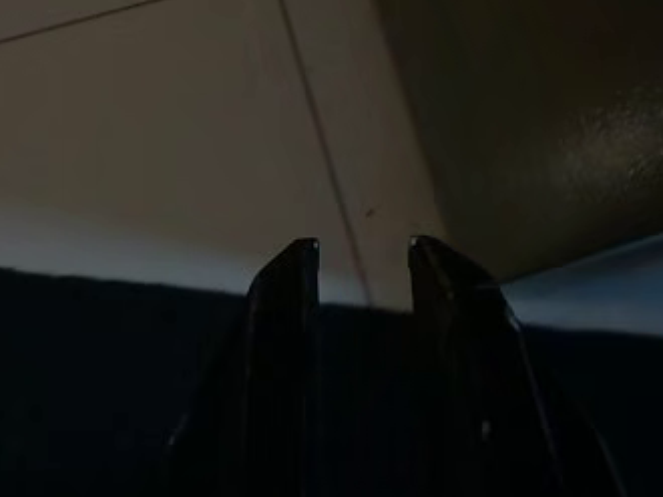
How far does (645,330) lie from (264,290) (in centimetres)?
65.8

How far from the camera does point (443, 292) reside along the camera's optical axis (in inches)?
3.49

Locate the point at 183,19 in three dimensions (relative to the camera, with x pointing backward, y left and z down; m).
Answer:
(-0.762, 0.142, -0.221)

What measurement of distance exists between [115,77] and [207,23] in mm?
102

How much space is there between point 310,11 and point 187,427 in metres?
0.724

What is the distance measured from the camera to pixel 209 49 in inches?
29.75

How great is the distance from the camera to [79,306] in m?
0.696

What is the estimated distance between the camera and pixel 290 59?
752mm

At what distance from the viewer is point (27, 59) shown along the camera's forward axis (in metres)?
0.770

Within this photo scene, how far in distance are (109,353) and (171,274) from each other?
0.270ft

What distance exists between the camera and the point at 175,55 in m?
0.756

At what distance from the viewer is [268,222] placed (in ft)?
2.339

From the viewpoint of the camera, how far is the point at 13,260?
72.4cm

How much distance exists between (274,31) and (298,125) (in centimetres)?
10.0

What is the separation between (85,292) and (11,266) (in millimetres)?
80

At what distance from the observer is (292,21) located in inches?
29.94

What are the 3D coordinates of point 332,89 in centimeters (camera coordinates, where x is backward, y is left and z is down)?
(-74.5, -0.1, -14.8)

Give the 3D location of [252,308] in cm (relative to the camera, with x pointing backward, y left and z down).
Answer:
(-9.3, 0.9, 0.7)
